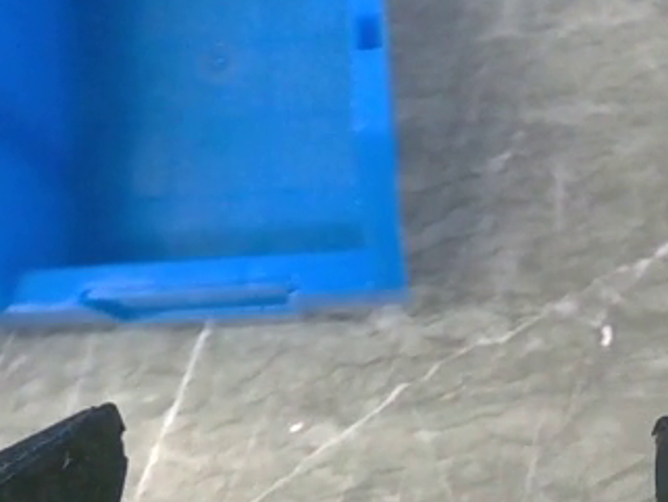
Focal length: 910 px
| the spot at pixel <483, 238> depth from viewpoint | 37 cm |
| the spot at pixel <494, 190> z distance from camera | 37 cm |
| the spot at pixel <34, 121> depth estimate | 36 cm |
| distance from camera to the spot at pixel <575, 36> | 39 cm |
